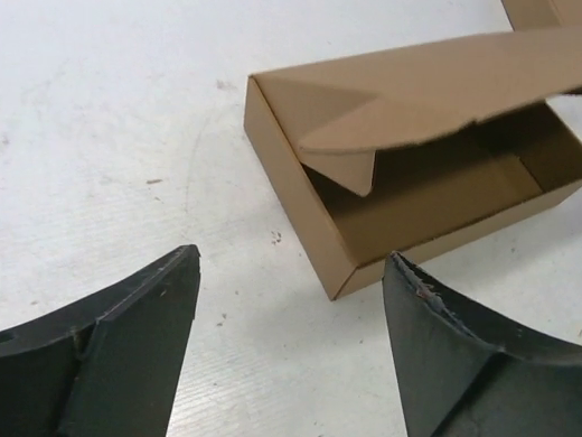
In this photo, of the surface at [478, 8] and the surface at [486, 107], the more distant one is the surface at [478, 8].
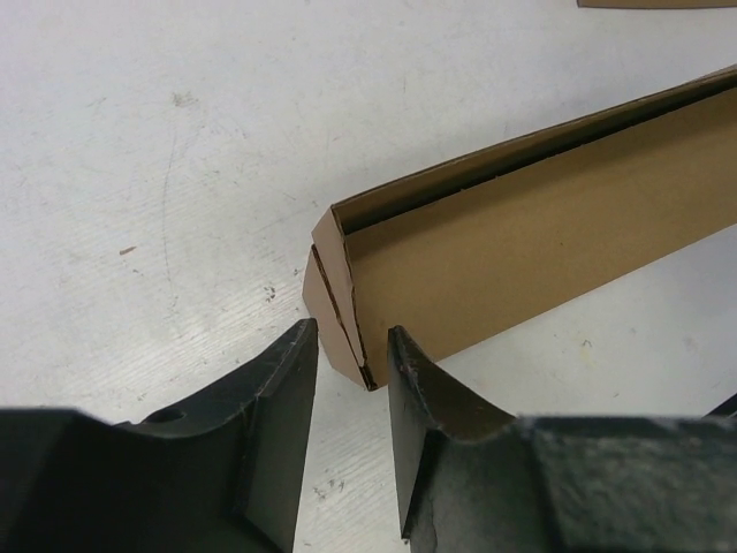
In this photo, of the surface at [698, 68] and the surface at [296, 295], the more distant one is the surface at [698, 68].
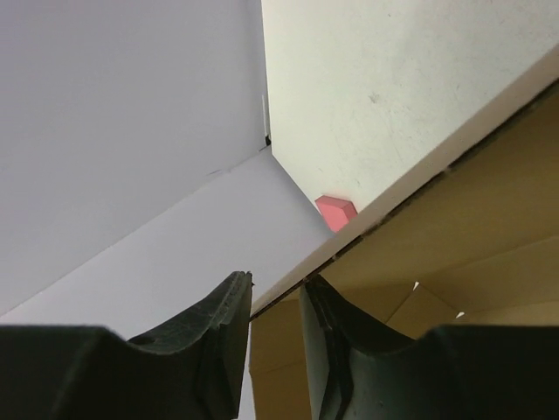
In this photo, of the surface at [300, 57] and the surface at [389, 113], the more distant one is the surface at [300, 57].
